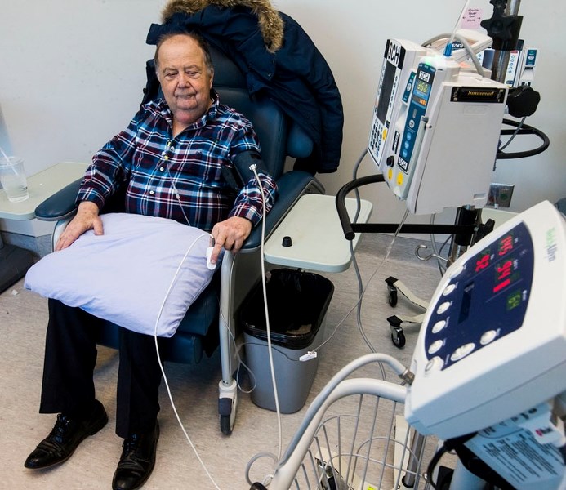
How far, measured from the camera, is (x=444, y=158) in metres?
1.04

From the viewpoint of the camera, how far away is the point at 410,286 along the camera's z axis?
7.70ft

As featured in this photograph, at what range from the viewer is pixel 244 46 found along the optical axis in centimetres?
181

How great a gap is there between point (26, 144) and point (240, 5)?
51.8 inches

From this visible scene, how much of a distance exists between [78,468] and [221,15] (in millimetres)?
1569

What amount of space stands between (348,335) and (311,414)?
134 centimetres

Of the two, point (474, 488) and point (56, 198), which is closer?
point (474, 488)

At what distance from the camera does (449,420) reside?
1.93ft

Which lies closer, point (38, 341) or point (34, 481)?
point (34, 481)

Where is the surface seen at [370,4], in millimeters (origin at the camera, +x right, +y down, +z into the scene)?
(343, -944, 1977)

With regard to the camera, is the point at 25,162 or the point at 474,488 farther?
the point at 25,162

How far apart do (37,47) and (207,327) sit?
62.7 inches

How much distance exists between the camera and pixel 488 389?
0.55 m

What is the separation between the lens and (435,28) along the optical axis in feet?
6.40

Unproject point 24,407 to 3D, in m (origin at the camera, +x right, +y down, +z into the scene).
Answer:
(-0.88, 0.55, 1.71)

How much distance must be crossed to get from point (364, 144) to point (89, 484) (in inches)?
65.8

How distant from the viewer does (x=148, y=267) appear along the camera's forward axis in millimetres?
1396

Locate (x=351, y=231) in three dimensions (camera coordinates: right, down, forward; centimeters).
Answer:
(15, -3, 110)

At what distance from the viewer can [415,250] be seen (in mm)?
2445

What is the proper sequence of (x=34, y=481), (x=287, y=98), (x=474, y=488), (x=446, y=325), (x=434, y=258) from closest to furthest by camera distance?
1. (x=446, y=325)
2. (x=474, y=488)
3. (x=34, y=481)
4. (x=287, y=98)
5. (x=434, y=258)

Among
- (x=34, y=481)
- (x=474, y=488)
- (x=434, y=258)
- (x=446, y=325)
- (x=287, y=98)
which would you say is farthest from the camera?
(x=434, y=258)

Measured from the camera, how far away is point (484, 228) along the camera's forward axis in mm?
1218

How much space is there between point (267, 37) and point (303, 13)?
1.23 ft
